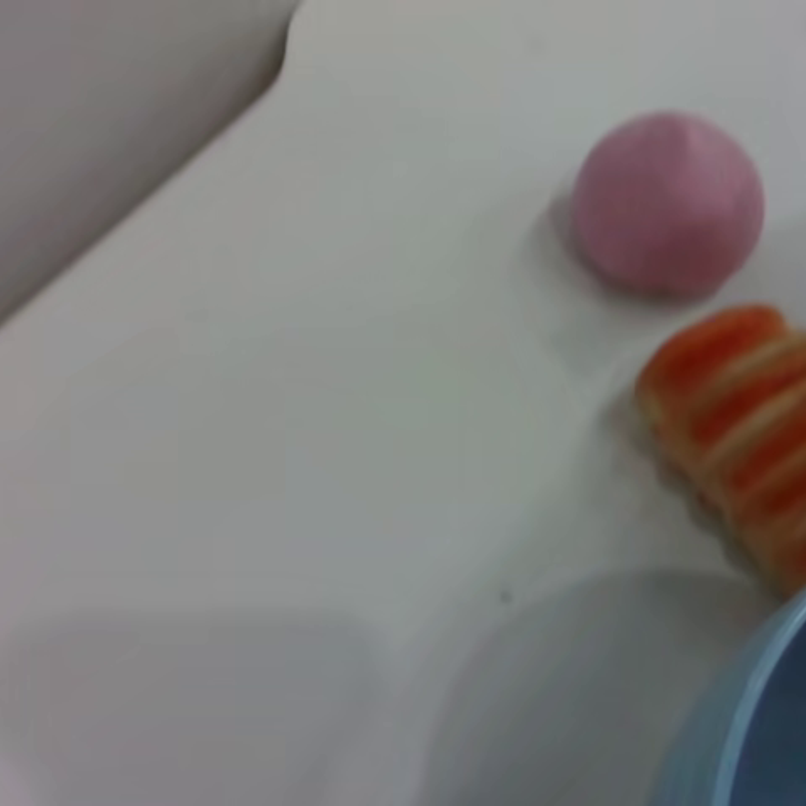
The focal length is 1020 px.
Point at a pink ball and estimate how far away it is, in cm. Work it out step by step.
Location: (669, 204)
Opposite edges: (602, 277), (730, 138)
Apparent size = √((730 - 602)² + (277 - 138)²) = 189 px
Physical size ≈ 6.2 cm
Distance = focal length · physical size / apparent size = 1020 · 6.2 / 189 = 33.5 cm
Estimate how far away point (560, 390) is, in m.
0.344
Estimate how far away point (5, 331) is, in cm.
35.9
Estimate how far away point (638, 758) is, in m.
0.281
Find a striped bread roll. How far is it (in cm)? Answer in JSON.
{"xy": [790, 440], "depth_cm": 29.4}
